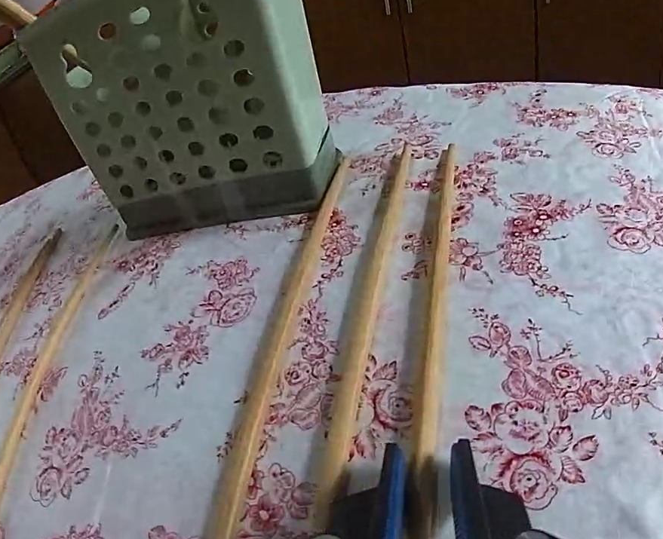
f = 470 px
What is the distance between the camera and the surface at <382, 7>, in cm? Roughly 114.7 cm
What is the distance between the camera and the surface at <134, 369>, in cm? Roughly 18.1 cm
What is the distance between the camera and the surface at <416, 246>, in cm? Roughly 19.0 cm
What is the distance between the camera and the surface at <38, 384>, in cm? Roughly 19.4 cm
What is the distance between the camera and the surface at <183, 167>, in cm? Roughly 22.3 cm
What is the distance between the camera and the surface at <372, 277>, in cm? Roughly 17.5 cm
